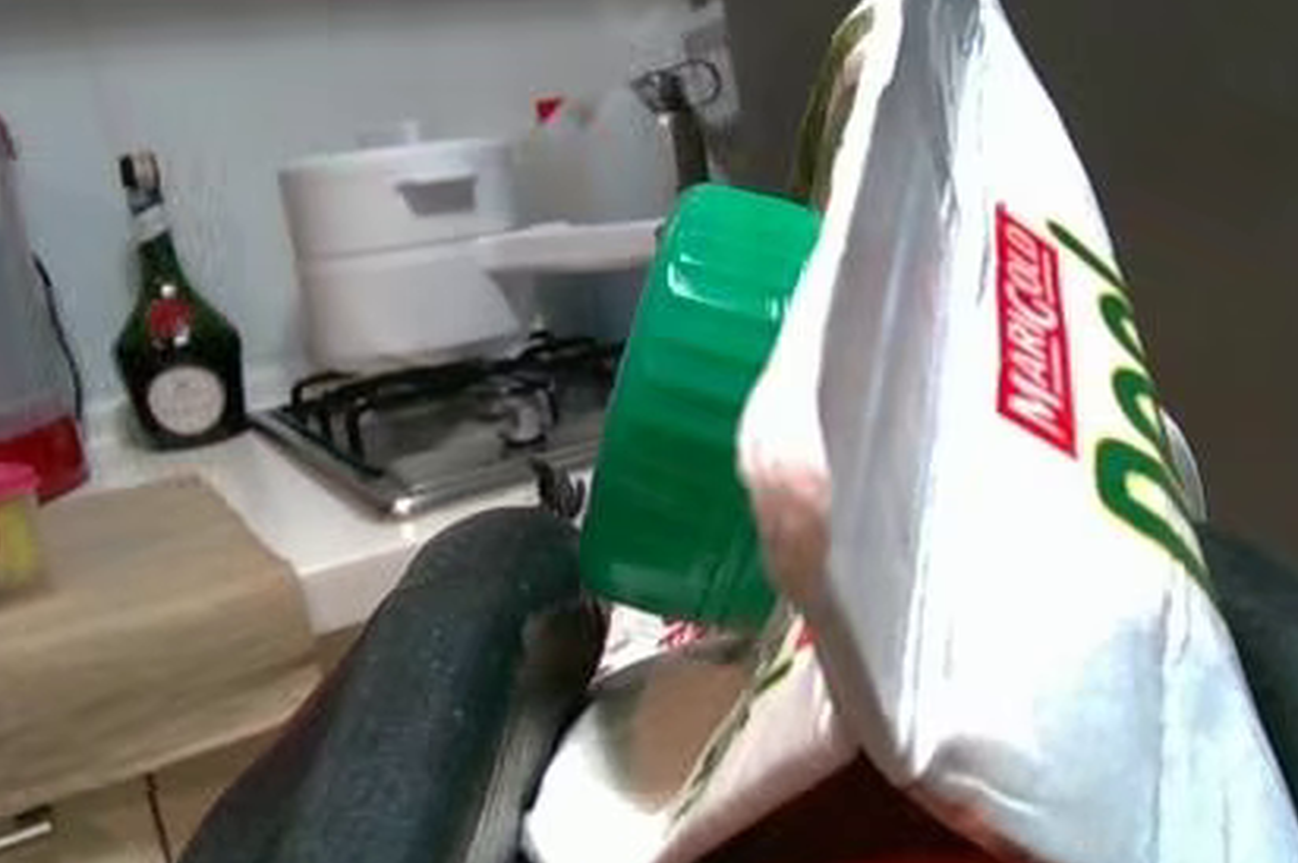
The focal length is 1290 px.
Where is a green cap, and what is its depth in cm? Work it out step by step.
Pixel: (672, 546)
Edges: (672, 616), (723, 187)
Apparent size = sqrt((723 - 672)**2 + (616 - 187)**2) = 432 px
Actual size ~ 3.0 cm
Distance from the camera = focal length * actual size / apparent size = 1290 * 3.0 / 432 = 9.0 cm
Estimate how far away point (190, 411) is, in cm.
101.8
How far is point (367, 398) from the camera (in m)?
0.969
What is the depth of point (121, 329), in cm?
110.3
